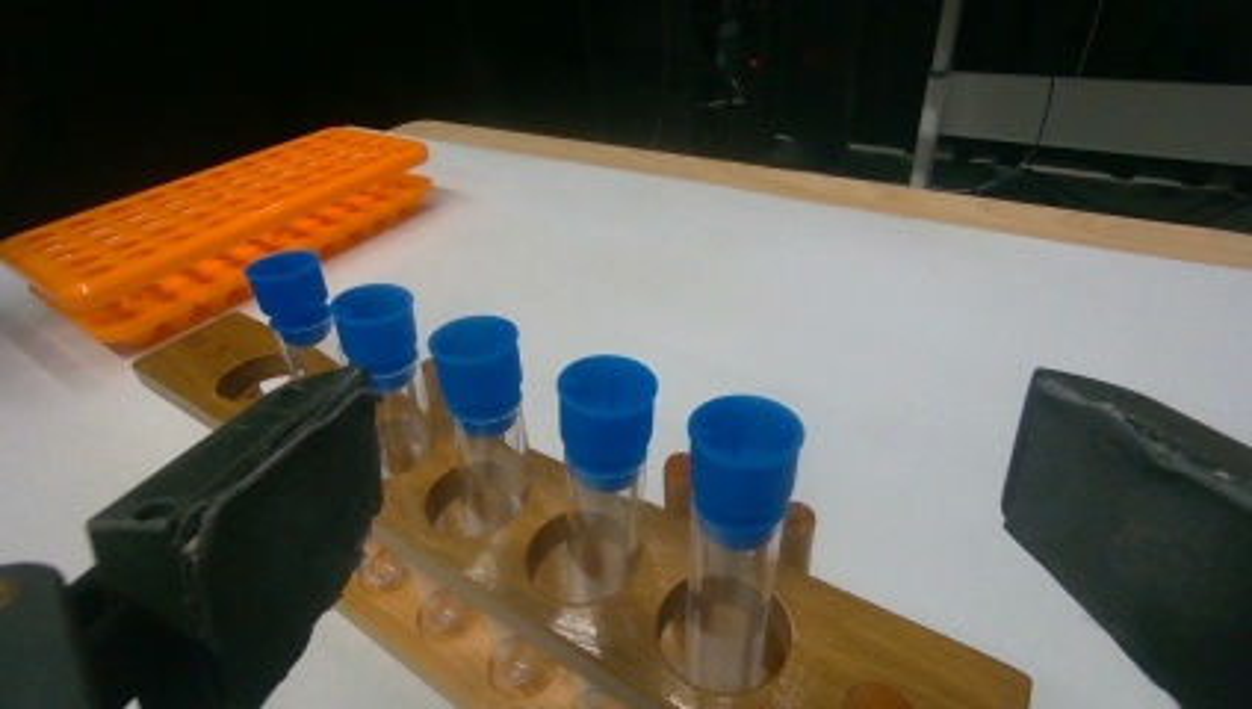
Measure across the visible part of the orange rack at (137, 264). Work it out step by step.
Physical span ≈ 23.6 cm
Edges: (47, 302), (419, 174)
Span in pixels = √((419 − 47)² + (302 − 174)²) = 393 px
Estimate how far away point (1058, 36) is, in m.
1.54
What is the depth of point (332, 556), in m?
0.07
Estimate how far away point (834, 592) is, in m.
0.11
